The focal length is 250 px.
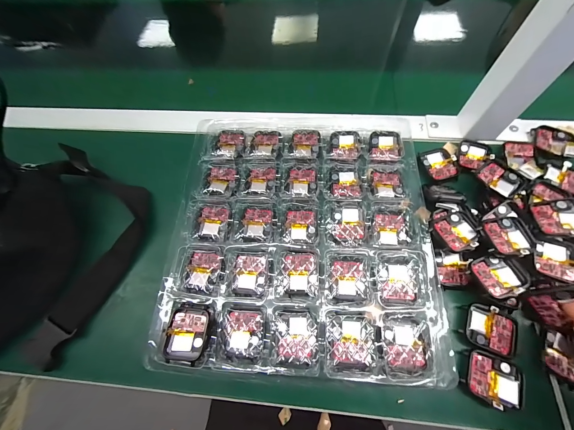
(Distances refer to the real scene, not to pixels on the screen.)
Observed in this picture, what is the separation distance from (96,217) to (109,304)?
0.112m

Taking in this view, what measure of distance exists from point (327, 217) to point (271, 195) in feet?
0.219

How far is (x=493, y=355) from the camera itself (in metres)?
0.219

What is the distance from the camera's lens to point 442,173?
29.6 cm

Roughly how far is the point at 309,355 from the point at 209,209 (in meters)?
0.183

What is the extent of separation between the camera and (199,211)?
0.289 metres

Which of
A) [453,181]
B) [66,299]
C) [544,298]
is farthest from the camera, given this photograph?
[453,181]

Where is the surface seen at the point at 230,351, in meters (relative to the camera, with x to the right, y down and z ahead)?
(-0.051, 0.122, 0.225)

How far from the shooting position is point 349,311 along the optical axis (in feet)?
0.782

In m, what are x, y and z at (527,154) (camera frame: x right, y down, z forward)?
(0.288, -0.072, 0.301)

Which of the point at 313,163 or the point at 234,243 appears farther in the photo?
the point at 313,163

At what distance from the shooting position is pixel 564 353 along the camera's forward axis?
21.7 cm

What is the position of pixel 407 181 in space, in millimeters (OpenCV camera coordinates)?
(137, -38, 288)

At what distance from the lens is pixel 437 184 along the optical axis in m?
0.293

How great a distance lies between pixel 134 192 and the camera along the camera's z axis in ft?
0.922

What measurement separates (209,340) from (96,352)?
0.128m

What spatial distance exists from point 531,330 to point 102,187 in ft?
1.592

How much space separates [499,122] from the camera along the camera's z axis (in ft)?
0.960

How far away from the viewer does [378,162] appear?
0.984ft

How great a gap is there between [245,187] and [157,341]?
0.175 m

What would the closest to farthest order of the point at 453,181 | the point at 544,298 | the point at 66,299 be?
the point at 544,298 < the point at 66,299 < the point at 453,181

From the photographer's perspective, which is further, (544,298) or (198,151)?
(198,151)
